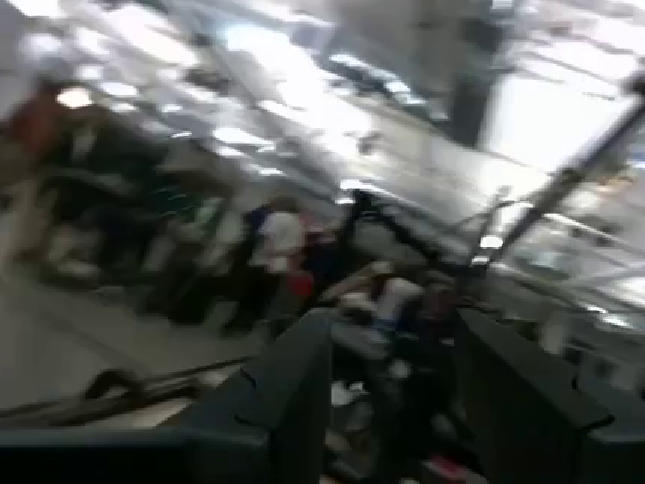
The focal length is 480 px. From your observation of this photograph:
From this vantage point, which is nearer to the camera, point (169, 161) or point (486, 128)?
point (486, 128)

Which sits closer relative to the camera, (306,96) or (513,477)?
(513,477)

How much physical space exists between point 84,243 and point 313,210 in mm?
2103

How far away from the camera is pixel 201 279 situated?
4.58m

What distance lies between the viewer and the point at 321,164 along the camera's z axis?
4762mm

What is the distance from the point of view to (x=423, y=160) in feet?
14.24

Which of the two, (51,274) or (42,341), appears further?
(51,274)

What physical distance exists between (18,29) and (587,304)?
5439mm

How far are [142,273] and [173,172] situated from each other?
986 millimetres

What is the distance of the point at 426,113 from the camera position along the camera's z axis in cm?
391.2

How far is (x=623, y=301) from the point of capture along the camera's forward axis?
3877 mm

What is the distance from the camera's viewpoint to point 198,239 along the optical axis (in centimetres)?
460.6

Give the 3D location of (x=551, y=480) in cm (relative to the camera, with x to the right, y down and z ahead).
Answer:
(3.1, 3.3, 6.4)

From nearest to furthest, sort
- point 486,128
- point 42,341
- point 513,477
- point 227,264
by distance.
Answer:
1. point 513,477
2. point 42,341
3. point 486,128
4. point 227,264

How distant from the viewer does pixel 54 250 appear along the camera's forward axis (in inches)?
174.23

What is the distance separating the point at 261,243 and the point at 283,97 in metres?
1.34

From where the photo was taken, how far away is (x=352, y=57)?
3.77 meters

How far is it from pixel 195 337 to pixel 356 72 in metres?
2.54

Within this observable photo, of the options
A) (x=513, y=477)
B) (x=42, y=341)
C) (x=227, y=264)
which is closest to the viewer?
(x=513, y=477)

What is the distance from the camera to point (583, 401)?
0.205 feet

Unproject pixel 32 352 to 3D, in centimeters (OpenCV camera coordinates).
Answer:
(-160.9, 61.3, 275.2)

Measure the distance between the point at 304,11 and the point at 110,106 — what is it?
2.10 m

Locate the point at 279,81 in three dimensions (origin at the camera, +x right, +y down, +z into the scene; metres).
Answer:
(-0.376, -1.422, 4.300)
